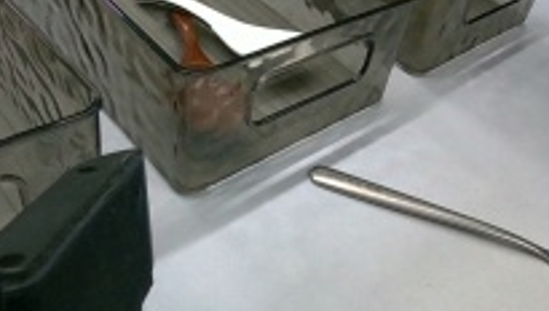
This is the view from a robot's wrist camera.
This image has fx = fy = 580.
If I'm looking through this camera, how far away is point [164, 36]?
a) 379 mm
b) 702 mm
c) 204 mm
d) 1302 mm

a

please estimate depth for point [277, 258]
a) 468 mm
b) 156 mm
c) 810 mm
d) 270 mm

d

Estimate the distance between the camera and point [437, 154].
a) 213 mm
b) 336 mm
c) 85 mm
d) 135 mm

b

depth from camera for point [309, 20]
a) 204 mm
b) 392 mm

b

Depth to point [49, 213], please.
a) 49 mm
b) 80 mm

b

Report the point-to-point distance between point [49, 213] and point [309, 20].
a) 332 mm
b) 726 mm
c) 1589 mm
d) 152 mm

a

